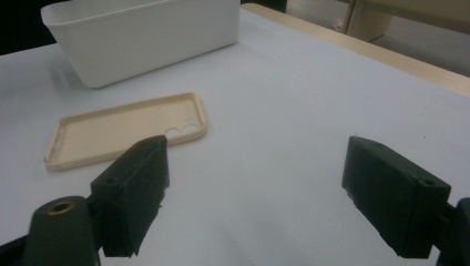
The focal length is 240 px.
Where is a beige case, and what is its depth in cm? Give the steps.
Pixel: (122, 130)
Opposite edges: (48, 147), (203, 112)
Apparent size = sqrt((203 - 48)^2 + (147 - 112)^2) = 159 px
Physical size ≈ 17.3 cm
Distance = focal length * physical size / apparent size = 240 * 17.3 / 159 = 26.1 cm
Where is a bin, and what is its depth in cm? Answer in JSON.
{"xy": [143, 39], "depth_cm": 33.5}
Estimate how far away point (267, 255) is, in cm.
18.0
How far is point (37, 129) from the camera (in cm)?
28.9
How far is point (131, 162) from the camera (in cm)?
7.4
